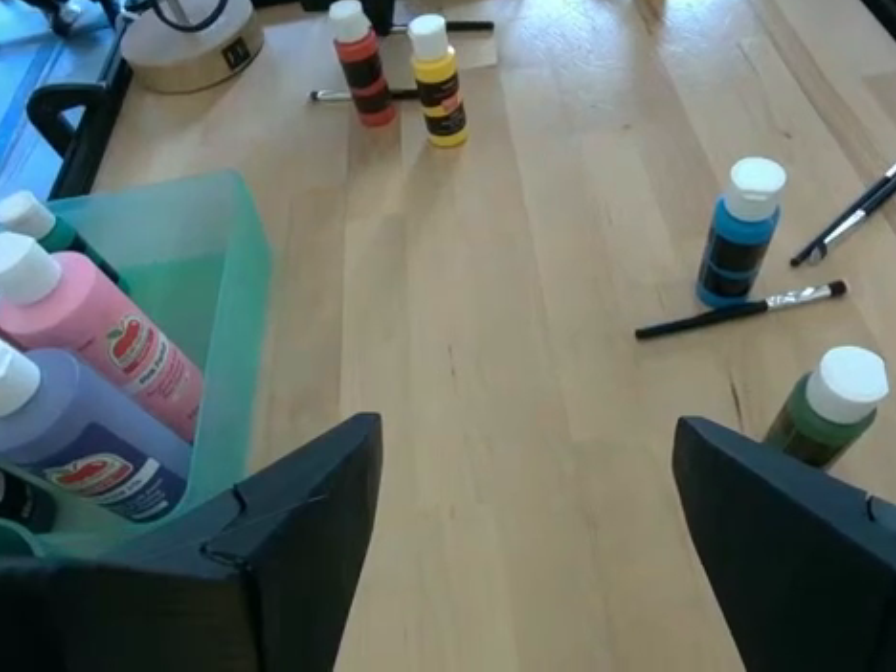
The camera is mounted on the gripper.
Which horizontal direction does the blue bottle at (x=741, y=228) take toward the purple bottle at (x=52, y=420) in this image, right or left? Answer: Left.
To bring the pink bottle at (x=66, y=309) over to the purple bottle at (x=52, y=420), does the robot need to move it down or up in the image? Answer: Down.
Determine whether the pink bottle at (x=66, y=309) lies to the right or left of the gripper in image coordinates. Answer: Left.
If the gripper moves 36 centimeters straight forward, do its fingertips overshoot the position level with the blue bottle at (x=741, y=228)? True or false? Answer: True.
